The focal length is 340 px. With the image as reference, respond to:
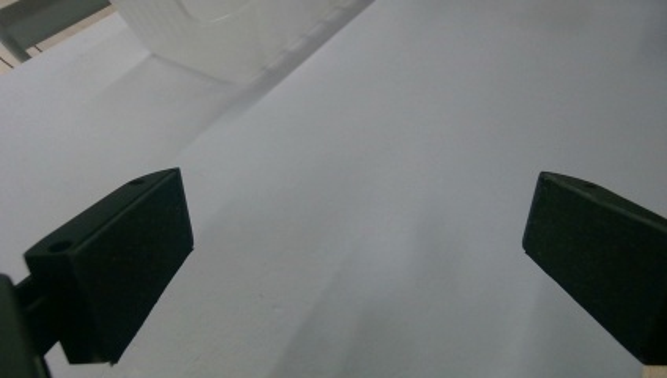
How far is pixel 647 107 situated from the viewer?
185 mm

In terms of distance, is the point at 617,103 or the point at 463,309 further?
the point at 617,103

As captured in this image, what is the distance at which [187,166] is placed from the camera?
0.689ft

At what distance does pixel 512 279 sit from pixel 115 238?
0.460 ft

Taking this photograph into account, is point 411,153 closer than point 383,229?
No

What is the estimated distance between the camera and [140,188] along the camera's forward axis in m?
0.078

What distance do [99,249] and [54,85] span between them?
0.329m

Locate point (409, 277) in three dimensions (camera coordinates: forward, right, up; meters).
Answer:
(0.147, 0.033, -0.038)

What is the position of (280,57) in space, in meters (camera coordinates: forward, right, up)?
(0.270, -0.042, 0.104)

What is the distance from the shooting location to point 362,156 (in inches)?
7.62

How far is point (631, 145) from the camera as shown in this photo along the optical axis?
17.1 centimetres

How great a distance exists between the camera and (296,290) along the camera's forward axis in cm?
15.1

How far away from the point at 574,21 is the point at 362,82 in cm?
16.0

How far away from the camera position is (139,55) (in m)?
0.309

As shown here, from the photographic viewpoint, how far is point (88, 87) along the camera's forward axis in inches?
11.32

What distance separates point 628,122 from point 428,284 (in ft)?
0.473

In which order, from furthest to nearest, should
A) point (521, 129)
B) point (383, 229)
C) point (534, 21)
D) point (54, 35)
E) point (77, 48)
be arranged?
point (54, 35) → point (77, 48) → point (534, 21) → point (521, 129) → point (383, 229)

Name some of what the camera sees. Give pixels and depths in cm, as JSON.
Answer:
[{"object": "tub", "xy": [221, 35], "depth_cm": 22.1}]
